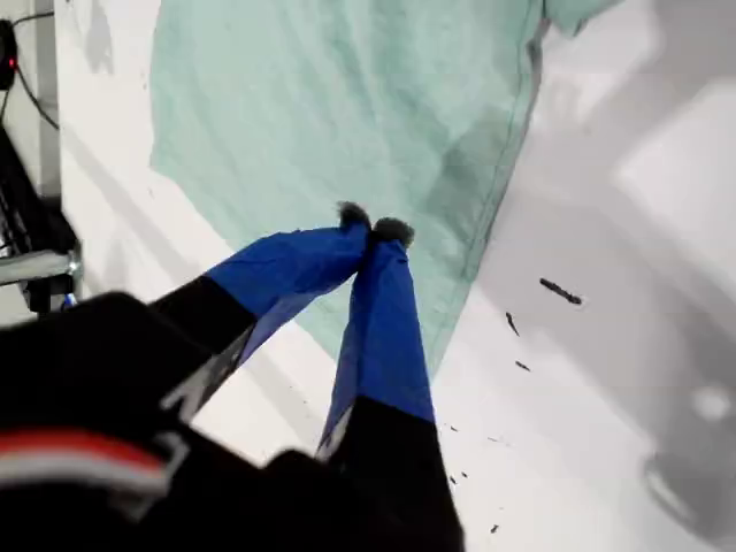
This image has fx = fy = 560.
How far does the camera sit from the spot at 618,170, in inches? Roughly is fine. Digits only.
7
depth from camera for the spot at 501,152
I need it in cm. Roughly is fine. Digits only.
20
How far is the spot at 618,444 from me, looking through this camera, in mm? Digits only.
195
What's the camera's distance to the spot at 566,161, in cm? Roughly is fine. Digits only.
18
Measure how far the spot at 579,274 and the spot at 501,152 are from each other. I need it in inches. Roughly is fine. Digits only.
2
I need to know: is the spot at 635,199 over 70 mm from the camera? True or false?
true
